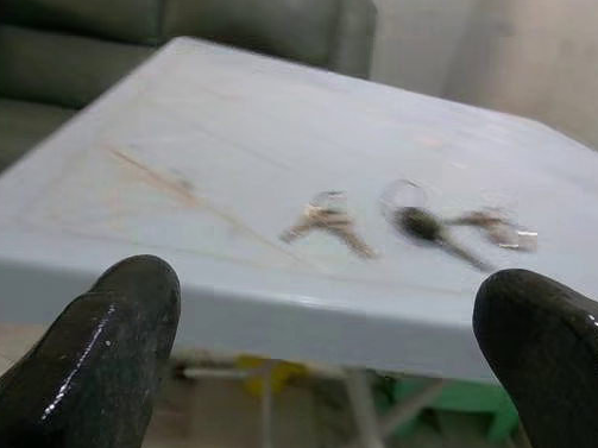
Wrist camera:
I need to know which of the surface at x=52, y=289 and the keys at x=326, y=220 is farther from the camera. The keys at x=326, y=220.
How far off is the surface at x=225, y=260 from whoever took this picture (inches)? About 10.8 inches.
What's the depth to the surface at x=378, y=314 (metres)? About 0.260 metres.
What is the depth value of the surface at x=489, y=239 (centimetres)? About 38.1 centimetres.
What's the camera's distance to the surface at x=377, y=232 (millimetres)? About 350 millimetres.
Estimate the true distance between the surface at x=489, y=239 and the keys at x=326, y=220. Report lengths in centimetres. About 13.7 centimetres.
